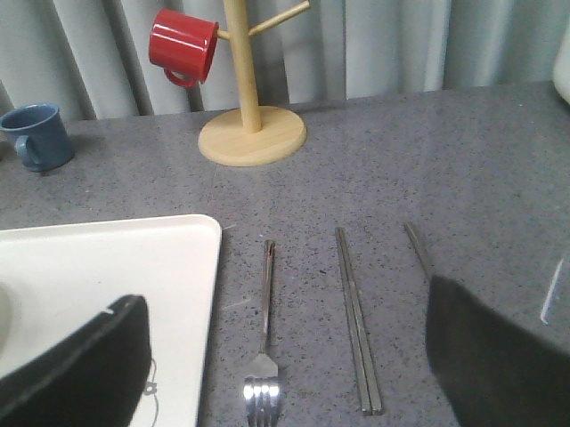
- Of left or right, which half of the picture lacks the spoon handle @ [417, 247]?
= left
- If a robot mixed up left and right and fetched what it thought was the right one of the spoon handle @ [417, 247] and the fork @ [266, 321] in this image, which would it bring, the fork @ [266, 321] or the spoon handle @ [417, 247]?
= the fork
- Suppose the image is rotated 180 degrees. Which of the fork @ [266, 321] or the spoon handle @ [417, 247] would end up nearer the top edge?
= the fork
